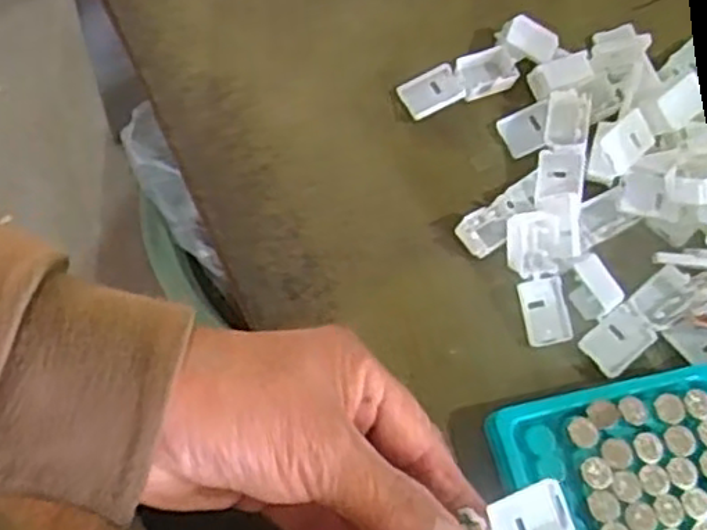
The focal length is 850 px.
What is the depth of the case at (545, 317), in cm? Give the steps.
Opposite edges: (537, 278), (552, 346)
Real span ≈ 2.8 cm
Apparent span = √((552 - 537)² + (346 - 278)²) = 70 px
Distance from the camera = focal length · real span / apparent span = 850 · 2.8 / 70 = 34.0 cm
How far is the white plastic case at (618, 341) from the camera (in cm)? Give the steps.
Opposite edges: (594, 364), (645, 317)
Real span ≈ 2.9 cm
Apparent span = √((645 - 594)² + (364 - 317)²) = 69 px
Distance from the camera = focal length · real span / apparent span = 850 · 2.9 / 69 = 35.7 cm
